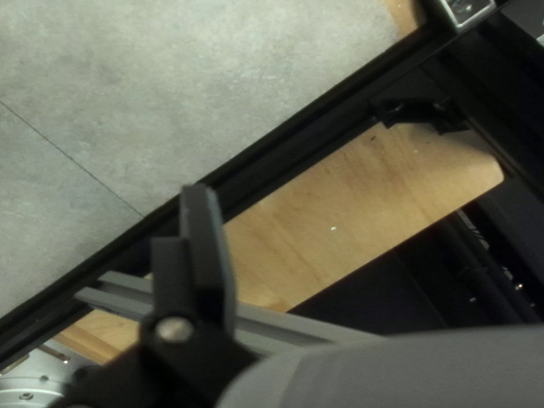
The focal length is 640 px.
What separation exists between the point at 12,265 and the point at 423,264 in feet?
1.130

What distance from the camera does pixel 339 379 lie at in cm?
8.1

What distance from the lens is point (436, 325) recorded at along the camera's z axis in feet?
1.821

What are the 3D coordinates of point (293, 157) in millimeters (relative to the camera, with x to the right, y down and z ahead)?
(10, -23, 325)

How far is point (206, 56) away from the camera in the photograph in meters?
0.285

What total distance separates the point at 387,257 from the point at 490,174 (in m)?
0.173

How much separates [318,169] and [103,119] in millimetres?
128

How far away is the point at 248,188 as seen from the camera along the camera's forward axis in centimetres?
32.6

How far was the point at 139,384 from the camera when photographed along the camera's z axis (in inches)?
4.04

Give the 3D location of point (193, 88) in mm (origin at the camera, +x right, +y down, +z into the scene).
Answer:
(-36, -54, 294)

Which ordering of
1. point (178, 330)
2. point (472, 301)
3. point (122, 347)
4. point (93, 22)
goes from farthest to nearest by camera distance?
point (472, 301) → point (122, 347) → point (93, 22) → point (178, 330)

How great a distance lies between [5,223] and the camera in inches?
12.25

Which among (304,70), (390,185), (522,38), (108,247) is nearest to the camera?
(522,38)

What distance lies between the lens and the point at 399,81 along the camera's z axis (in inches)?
12.12

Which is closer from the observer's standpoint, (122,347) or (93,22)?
(93,22)

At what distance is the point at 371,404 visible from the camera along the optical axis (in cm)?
7.8

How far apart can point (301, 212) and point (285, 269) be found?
0.049 m

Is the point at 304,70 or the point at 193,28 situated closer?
the point at 193,28

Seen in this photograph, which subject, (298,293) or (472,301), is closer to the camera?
(298,293)

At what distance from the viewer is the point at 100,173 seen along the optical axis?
30.9 cm

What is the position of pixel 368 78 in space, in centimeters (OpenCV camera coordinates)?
(4.4, -5.9, 31.6)

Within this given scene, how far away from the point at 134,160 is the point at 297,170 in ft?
0.269
